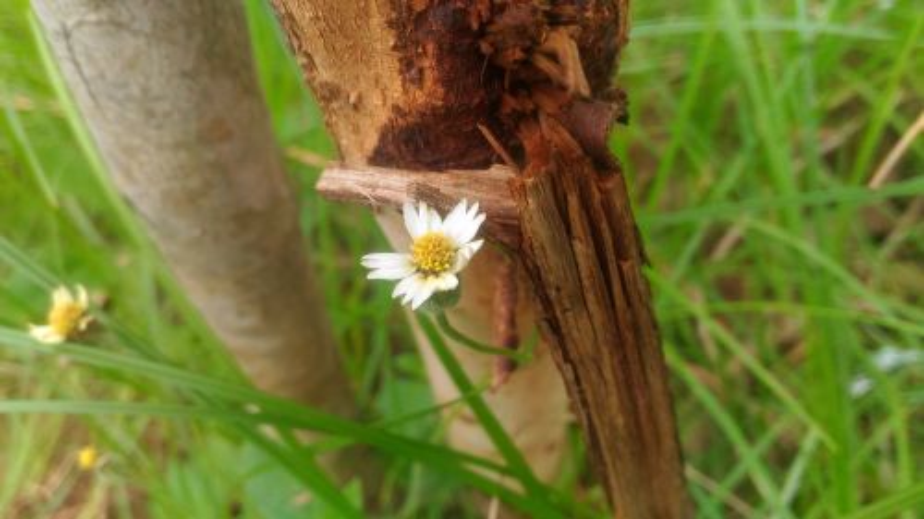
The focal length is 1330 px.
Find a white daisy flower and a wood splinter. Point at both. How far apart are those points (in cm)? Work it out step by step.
White daisy flower: pixel (429, 252), depth ≈ 18.1 cm
Wood splinter: pixel (429, 193), depth ≈ 18.2 cm
Difference across the image ≈ 0.8 cm
Depth difference = 18.2 - 18.1 = 0.1 cm
Straight-line distance = √(difference across the image² + depth difference²) = √(0.8² + 0.1²) = 0.8 cm
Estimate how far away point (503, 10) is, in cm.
17.4
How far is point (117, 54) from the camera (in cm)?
21.6
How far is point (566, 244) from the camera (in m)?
0.181
